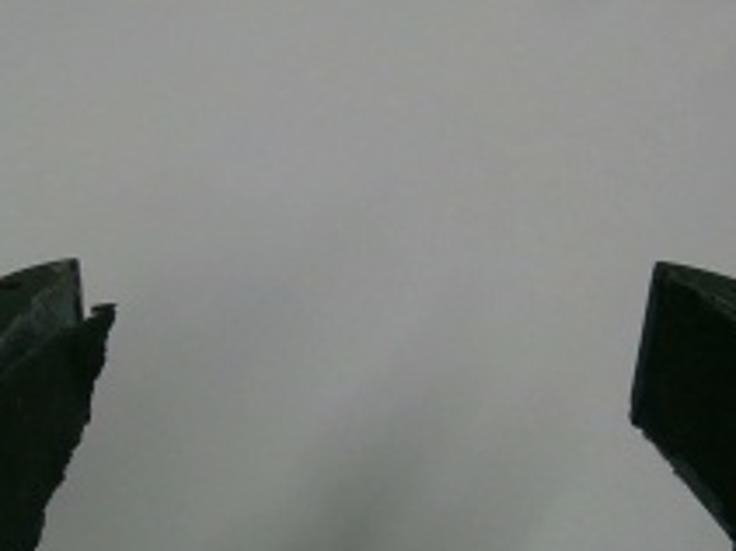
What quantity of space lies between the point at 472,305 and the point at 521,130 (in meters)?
0.076

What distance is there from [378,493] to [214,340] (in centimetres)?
5.6

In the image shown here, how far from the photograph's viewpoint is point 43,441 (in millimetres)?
79

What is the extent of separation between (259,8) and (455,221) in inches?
4.53

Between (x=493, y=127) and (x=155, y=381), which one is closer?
(x=155, y=381)

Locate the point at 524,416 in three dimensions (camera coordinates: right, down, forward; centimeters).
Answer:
(3.9, 3.6, 19.7)

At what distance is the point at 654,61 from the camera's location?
0.294 m

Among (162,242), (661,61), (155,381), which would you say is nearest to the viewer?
(155,381)

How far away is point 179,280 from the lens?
0.665 ft

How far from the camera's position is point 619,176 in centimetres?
25.5

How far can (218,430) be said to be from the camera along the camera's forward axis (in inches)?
7.11

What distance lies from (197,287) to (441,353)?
0.222 ft

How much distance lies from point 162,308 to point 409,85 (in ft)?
0.400

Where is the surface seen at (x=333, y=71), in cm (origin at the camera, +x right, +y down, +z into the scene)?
(-1.3, -7.1, 26.2)

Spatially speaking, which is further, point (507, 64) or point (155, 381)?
point (507, 64)

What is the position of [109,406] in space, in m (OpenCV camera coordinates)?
(-0.063, 0.032, 0.179)

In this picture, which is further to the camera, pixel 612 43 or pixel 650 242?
pixel 612 43

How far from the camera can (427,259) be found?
221mm

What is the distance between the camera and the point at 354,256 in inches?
8.56

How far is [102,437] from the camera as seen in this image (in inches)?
6.86

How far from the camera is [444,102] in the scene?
26.2cm

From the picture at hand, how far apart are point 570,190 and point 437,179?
0.141 feet

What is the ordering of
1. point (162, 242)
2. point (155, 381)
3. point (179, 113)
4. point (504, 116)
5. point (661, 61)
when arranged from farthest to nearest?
point (661, 61) → point (504, 116) → point (179, 113) → point (162, 242) → point (155, 381)
